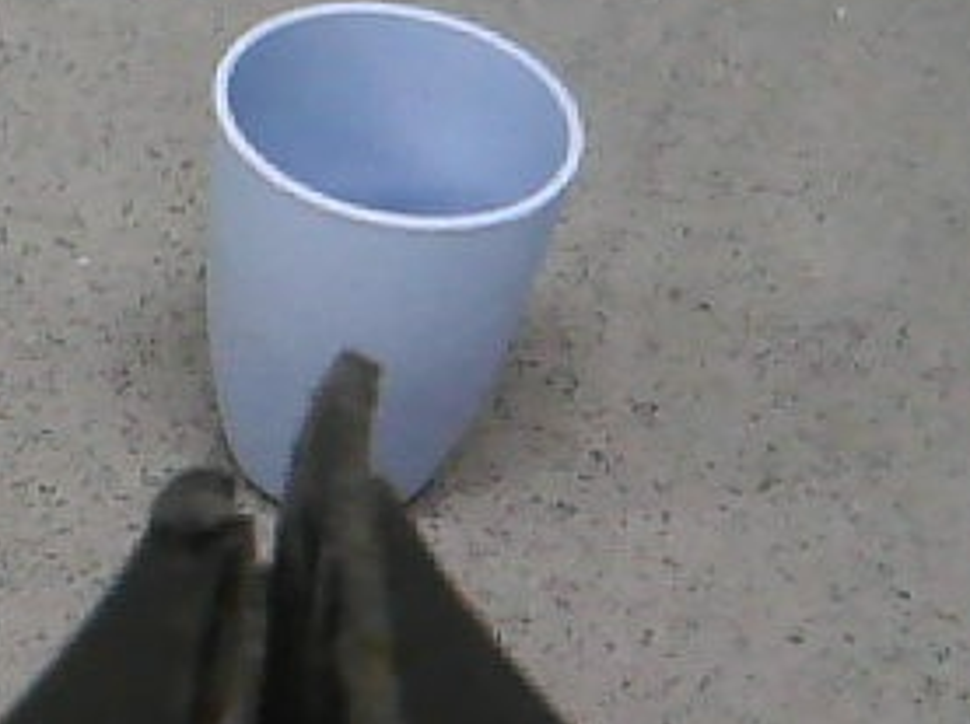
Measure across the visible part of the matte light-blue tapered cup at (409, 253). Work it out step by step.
Actual size: about 6.9 cm
Opposite edges: (212, 246), (541, 259)
Size in pixels = sqrt((541 - 212)^2 + (259 - 246)^2) = 329 px
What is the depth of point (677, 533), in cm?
41.8
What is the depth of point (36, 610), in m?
0.378
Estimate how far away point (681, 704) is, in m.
0.380
